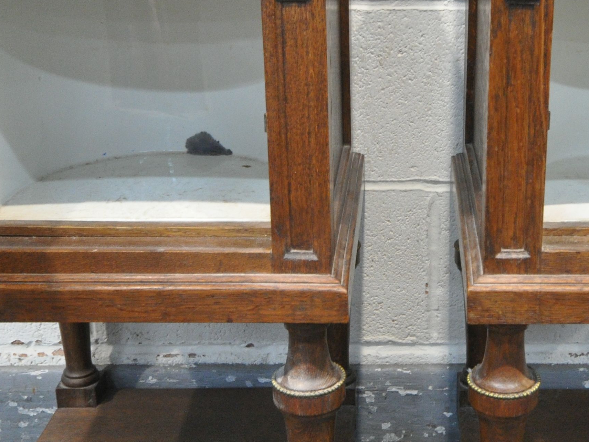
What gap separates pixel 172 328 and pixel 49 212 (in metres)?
0.65

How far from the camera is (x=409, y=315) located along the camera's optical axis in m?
1.71

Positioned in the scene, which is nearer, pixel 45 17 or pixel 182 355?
pixel 45 17

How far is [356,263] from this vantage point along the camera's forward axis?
141cm

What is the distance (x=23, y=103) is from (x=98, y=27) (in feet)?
0.49

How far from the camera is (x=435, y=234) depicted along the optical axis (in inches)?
64.8

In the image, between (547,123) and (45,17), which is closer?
(547,123)

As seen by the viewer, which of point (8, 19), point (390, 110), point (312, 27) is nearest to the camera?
point (312, 27)

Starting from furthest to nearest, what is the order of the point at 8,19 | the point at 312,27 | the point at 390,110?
the point at 390,110, the point at 8,19, the point at 312,27

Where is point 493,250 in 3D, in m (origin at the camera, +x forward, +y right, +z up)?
(1.05, 0.23, -0.03)

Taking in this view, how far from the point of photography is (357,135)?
1.59 m

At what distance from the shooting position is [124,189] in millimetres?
1276

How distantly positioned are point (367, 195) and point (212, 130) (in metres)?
0.36

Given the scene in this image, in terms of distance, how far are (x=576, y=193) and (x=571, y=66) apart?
22 centimetres

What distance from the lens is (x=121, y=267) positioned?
3.67 feet

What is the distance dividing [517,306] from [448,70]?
0.60m

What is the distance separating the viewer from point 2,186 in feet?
4.02

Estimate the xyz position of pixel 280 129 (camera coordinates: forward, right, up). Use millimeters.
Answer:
(1019, -13, 100)

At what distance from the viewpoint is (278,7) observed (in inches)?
38.6

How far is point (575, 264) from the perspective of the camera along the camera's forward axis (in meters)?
1.05

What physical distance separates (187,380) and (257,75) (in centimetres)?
72

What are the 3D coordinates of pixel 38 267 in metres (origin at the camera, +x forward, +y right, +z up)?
(1.13, -0.29, -0.05)
